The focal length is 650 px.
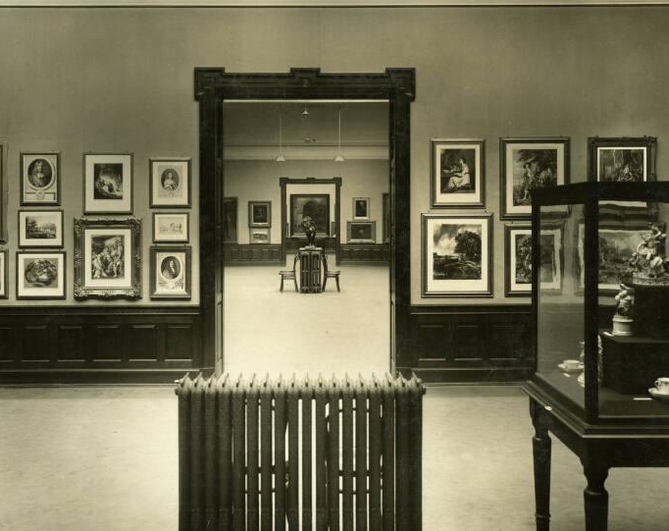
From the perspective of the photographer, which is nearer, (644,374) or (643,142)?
(644,374)

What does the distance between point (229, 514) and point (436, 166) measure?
225 inches

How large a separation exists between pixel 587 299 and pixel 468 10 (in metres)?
6.00

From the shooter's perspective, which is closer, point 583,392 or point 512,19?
point 583,392

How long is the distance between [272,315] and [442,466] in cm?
865

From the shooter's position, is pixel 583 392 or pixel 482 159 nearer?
pixel 583 392

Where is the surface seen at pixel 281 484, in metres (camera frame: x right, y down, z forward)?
(-0.30, 1.22, 3.62)

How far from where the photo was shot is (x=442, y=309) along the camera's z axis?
839 cm

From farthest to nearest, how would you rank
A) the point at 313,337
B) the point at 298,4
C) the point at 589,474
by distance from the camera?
the point at 313,337, the point at 298,4, the point at 589,474

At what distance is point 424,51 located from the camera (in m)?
8.28

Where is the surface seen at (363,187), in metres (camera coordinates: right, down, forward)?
(1.21, -3.27, 27.45)

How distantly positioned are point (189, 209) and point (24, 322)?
254 centimetres

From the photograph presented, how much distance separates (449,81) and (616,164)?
2.35 metres

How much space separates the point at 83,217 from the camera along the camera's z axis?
26.8 feet

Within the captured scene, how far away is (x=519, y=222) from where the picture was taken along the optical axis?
27.5 feet

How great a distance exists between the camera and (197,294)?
8276 mm

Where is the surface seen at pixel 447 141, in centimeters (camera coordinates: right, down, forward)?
(144, -157, 830)

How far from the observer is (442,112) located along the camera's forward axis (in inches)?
328

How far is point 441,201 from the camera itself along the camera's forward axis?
8.34 m

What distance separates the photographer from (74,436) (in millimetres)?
6389

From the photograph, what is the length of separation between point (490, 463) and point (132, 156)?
219 inches

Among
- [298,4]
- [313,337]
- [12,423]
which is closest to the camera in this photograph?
[12,423]

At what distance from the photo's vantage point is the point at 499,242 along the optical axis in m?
8.43
